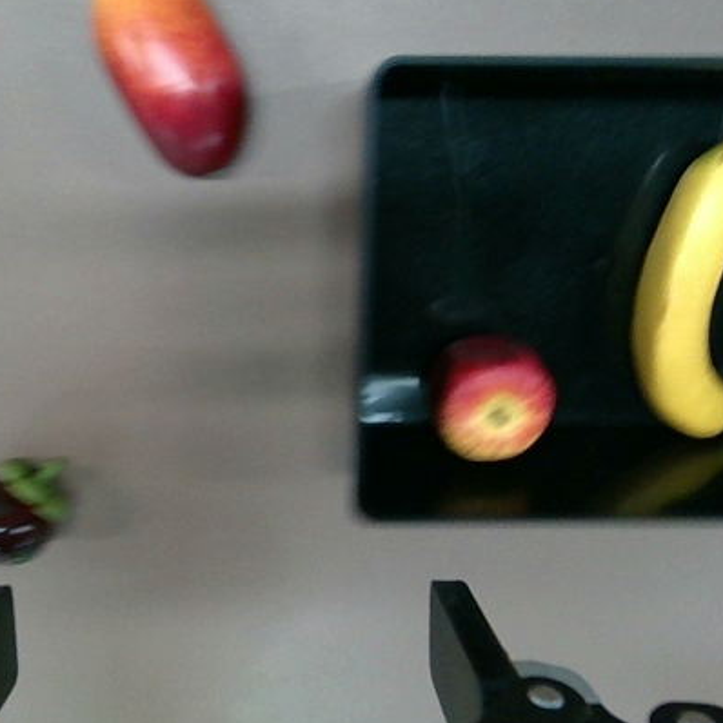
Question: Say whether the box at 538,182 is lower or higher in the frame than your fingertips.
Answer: Higher.

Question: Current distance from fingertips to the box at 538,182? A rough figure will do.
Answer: 0.34 metres.

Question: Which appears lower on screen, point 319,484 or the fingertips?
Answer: The fingertips.

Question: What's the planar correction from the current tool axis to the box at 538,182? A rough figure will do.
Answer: Right by 0.17 metres and up by 0.13 metres.

